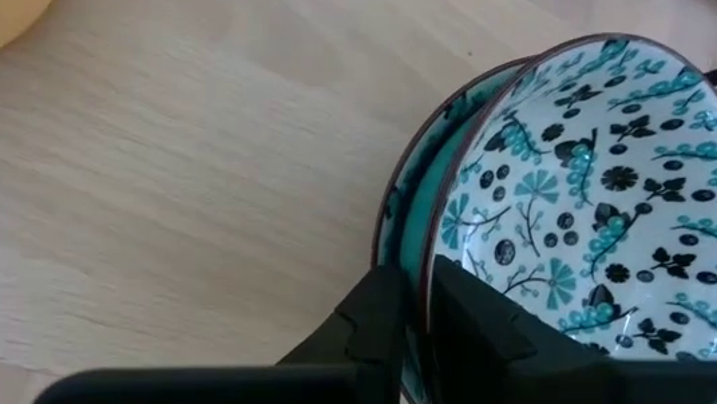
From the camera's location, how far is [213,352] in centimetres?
14.8

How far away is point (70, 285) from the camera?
5.43 inches

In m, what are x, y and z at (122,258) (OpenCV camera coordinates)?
(-0.077, 0.018, 0.142)

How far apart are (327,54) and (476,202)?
8.1 centimetres

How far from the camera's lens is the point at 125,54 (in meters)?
0.145

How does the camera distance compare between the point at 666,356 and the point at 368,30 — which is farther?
the point at 368,30

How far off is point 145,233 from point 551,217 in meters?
0.141

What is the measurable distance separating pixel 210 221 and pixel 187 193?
0.012 m

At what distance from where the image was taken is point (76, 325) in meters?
0.138

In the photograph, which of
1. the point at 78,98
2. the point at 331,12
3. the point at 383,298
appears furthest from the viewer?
the point at 331,12

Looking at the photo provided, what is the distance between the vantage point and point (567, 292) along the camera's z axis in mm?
154

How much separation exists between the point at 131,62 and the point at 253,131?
45mm

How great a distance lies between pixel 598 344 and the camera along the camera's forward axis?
0.149 m

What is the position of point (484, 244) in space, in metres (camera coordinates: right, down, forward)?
(0.043, 0.014, 0.145)

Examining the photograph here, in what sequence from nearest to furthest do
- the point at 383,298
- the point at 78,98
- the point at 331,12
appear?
the point at 383,298
the point at 78,98
the point at 331,12

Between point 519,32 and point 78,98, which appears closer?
point 78,98

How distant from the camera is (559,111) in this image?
0.138m

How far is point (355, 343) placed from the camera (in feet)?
0.210

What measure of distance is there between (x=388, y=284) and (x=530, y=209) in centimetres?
8.6

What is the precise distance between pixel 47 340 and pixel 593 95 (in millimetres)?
186

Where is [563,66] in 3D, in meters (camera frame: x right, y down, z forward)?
(0.055, -0.036, 0.113)

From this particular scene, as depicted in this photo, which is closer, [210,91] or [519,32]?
[210,91]

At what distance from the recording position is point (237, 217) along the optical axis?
15.2 cm
